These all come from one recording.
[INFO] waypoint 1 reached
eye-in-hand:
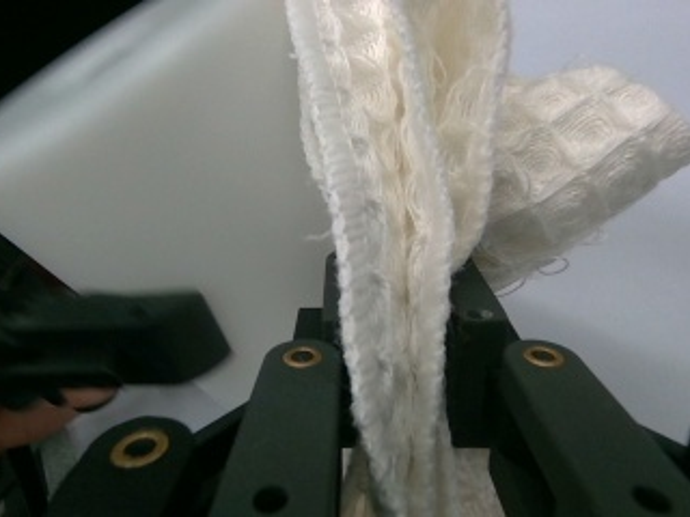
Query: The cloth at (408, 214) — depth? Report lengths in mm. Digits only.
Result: 81
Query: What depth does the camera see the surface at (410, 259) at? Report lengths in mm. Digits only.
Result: 80
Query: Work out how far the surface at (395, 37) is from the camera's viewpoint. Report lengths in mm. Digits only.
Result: 83
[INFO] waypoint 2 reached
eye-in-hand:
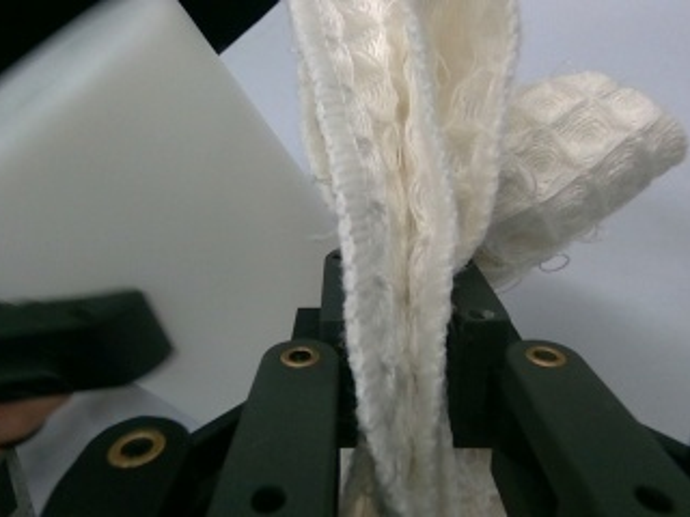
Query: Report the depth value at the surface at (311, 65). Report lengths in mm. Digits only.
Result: 81
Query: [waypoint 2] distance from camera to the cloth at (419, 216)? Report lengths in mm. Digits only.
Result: 80
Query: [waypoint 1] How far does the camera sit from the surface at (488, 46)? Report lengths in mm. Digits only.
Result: 88
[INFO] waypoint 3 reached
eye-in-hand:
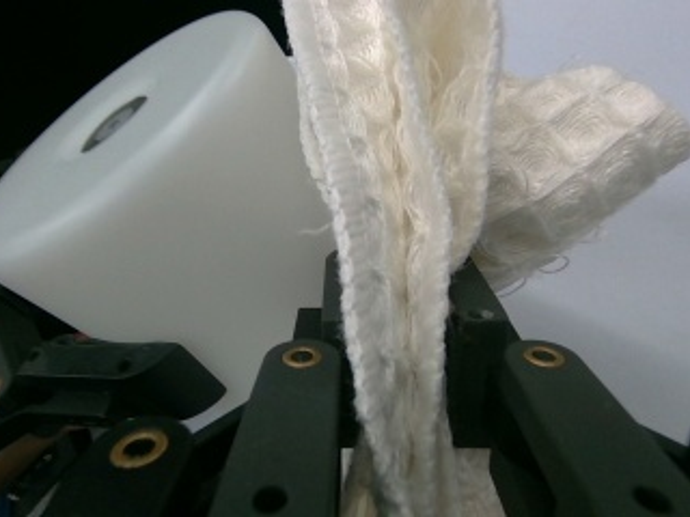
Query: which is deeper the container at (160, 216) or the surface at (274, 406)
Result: container at (160, 216)
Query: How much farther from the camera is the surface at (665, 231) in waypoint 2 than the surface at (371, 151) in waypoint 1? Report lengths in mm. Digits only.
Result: 80
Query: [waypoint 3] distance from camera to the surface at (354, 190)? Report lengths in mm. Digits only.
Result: 76
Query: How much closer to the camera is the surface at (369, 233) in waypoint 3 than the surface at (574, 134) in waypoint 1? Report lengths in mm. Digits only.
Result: 21
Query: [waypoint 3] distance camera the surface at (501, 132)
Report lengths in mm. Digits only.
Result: 104
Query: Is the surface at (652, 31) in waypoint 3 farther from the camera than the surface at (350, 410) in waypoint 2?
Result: yes
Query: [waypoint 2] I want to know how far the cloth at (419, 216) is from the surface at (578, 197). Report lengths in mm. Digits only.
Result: 39
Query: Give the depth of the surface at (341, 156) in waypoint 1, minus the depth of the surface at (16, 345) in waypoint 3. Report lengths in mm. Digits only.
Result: -41
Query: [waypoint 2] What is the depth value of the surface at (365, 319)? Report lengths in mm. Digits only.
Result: 74
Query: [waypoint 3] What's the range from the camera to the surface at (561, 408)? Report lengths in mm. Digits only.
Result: 59
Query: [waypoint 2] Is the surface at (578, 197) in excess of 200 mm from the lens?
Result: no
